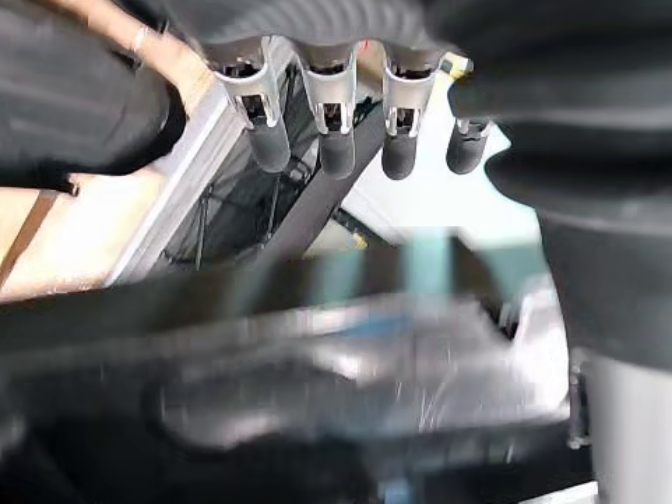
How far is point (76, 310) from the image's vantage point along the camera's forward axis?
4.99 inches

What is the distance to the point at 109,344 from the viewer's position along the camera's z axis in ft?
0.392

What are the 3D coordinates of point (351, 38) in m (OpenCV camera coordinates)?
(0.003, -0.045, 0.088)

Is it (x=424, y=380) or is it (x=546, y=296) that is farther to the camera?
(x=424, y=380)

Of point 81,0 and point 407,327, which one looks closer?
point 407,327

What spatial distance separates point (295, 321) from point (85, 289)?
0.214 ft

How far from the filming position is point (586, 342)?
7.1 cm

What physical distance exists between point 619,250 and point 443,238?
7.2 centimetres

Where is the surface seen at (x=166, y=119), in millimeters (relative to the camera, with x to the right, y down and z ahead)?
(-204, -162, 533)

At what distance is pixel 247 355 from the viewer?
0.536 ft

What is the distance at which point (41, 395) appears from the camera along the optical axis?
15.9cm

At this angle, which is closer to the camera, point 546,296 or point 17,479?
point 546,296

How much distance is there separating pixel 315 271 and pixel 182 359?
0.074 metres

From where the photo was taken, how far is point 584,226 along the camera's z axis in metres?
0.059

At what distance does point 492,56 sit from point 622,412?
63 millimetres

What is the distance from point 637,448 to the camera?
0.225ft

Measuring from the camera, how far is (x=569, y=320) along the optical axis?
0.074 metres
